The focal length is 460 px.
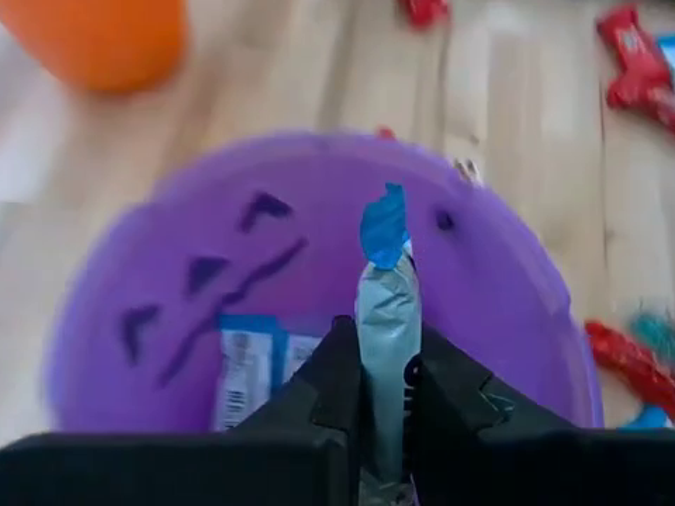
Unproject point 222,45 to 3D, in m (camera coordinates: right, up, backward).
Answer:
(-0.095, 0.171, -0.376)

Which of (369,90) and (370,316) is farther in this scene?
(369,90)

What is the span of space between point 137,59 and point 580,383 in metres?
0.33

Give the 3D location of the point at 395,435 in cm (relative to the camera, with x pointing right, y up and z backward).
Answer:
(1.1, -3.4, -8.4)

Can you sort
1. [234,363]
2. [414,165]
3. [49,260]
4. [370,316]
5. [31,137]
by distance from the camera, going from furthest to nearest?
[31,137], [49,260], [234,363], [414,165], [370,316]

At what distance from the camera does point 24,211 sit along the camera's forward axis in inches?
12.01

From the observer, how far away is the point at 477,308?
201 millimetres

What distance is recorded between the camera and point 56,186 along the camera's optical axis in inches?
12.36

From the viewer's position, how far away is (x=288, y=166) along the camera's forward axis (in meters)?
0.19

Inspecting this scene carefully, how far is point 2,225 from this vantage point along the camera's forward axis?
300mm

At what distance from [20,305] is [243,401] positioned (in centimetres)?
15.9

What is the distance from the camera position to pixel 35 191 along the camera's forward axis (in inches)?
12.26

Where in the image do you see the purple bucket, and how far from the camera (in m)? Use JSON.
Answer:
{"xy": [166, 267], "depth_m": 0.188}

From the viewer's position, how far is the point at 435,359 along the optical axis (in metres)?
0.08

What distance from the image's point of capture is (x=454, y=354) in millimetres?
84

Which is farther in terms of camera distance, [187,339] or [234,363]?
[234,363]

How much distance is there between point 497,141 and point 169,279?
26.8 centimetres

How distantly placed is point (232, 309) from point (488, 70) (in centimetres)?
28.9
